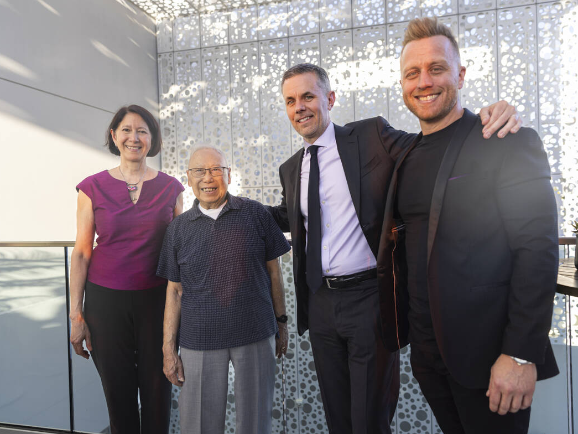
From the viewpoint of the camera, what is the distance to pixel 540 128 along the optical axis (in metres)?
5.62

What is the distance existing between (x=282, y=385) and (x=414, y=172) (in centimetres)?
162

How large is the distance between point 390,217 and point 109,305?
136 cm

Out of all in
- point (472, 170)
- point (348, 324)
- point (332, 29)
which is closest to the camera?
point (472, 170)

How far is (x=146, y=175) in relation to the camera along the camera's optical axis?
2.13 meters

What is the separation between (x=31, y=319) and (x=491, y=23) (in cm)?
639

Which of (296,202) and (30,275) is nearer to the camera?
(296,202)

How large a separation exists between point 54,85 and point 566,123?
21.5 ft

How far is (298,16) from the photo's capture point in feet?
20.6

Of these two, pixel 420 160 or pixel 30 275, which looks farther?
pixel 30 275

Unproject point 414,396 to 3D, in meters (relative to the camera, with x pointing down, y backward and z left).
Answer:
(1.21, -2.77, -0.84)

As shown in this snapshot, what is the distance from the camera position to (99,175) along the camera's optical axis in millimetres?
2091

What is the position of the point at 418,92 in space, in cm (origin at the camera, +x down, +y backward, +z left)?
(-42, -140, -44)

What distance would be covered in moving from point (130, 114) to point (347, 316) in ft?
4.80

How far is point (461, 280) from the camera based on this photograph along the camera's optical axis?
123 cm

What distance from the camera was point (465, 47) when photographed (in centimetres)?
575

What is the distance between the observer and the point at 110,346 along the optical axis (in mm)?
1944

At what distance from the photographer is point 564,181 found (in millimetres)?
5580

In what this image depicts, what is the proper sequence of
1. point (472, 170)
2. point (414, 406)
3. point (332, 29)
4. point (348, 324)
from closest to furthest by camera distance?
point (472, 170)
point (348, 324)
point (414, 406)
point (332, 29)

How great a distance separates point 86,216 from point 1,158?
2.91 meters

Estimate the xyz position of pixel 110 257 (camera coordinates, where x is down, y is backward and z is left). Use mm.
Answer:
(196, -1980, 862)

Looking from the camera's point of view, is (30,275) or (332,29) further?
(332,29)

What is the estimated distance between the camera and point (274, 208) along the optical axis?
217cm
